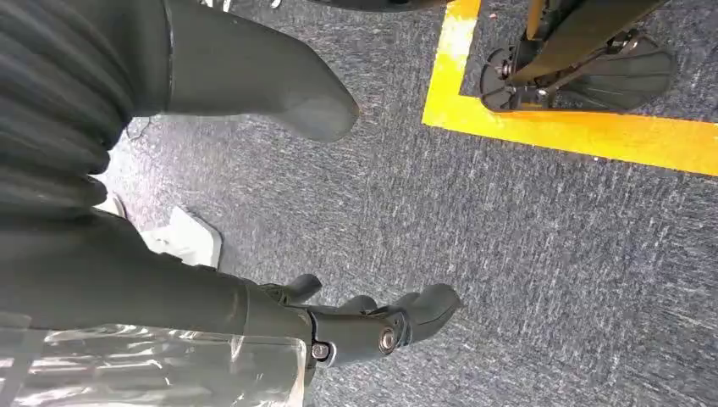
Of the surface at (408,151) and the surface at (503,125), which is a longer way from the camera?
The surface at (408,151).
Depth to the surface at (604,231), please.
Approximately 489 millimetres.
Please compute the straight-line distance between the surface at (578,215) and the surface at (503,125).
Approximately 171 millimetres.
depth from camera for the surface at (662,254)
Approximately 454 millimetres.
How far is the surface at (344,217) from where the picture was taken?
Approximately 769 millimetres.
When you look at this photo, can you tell me which of the two, the surface at (229,126) or the surface at (578,215), is positioned farther away from the camera that took it?
The surface at (229,126).
What's the as-the-crow-flies distance from the surface at (344,217) to the surface at (408,151)?
Approximately 199 millimetres.
What's the distance between the surface at (662,254) and the surface at (604,231)?
Approximately 66 millimetres.
